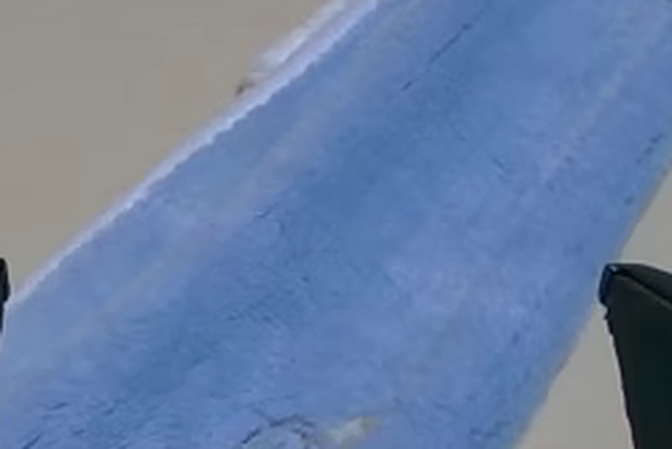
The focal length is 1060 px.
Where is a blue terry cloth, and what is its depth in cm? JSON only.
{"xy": [272, 375], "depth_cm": 18.9}
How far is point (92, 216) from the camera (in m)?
0.220
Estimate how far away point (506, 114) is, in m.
0.237
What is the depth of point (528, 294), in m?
0.203
